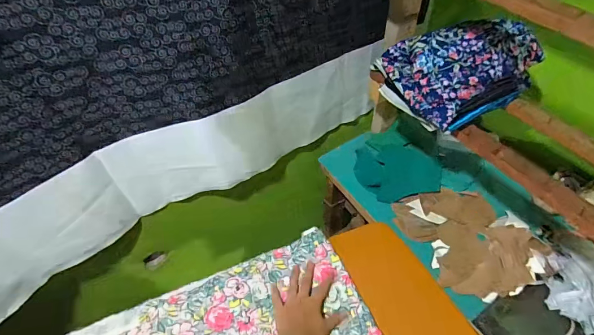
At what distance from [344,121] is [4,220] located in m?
0.81

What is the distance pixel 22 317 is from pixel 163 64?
60.1cm

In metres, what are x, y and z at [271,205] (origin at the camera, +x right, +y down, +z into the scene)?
(-0.086, 0.130, 1.176)

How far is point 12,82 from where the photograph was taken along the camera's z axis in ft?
1.63

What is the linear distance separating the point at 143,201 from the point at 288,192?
49.4 cm

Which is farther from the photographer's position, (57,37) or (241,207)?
(241,207)

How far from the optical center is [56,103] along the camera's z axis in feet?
1.83

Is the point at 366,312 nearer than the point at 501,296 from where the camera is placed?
Yes

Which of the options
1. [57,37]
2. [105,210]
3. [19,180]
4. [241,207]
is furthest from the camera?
[241,207]

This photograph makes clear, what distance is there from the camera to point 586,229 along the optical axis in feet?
1.70

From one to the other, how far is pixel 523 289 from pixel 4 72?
0.95 m

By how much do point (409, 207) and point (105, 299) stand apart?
793 millimetres

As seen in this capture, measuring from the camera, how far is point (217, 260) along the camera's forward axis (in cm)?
112.9

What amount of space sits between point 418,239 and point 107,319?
639 mm

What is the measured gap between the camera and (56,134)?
58.5cm

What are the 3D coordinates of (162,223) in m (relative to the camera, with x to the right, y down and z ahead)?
(-0.379, 0.156, 0.969)

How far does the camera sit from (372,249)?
819mm

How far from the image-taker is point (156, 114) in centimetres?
65.9

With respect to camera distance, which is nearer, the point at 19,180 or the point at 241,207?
the point at 19,180

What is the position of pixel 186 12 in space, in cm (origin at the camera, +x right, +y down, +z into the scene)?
(-17.8, -24.8, 55.4)

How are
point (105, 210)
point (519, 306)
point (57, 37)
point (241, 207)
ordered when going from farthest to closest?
point (241, 207), point (105, 210), point (519, 306), point (57, 37)

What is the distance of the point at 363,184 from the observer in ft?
2.95

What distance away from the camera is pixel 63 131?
1.936 ft
